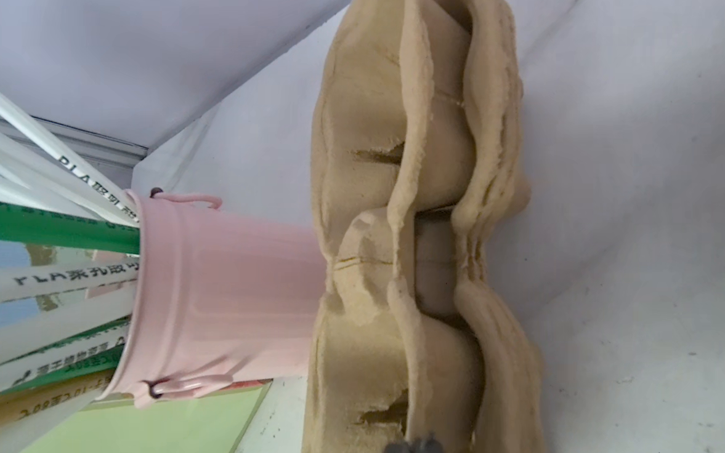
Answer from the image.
Q1. Quick one: the surface at [138, 383] nearer the lens than the surface at [614, 169]? (Y/N)
A1. N

Q2. Who's closer to the camera, the surface at [188, 252] or the surface at [40, 45]?
A2. The surface at [188, 252] is the nearer one.

Q3. Checking: how far is the surface at [612, 138] from my camera right now? A rough figure will do.
A3. Close to 15 centimeters.

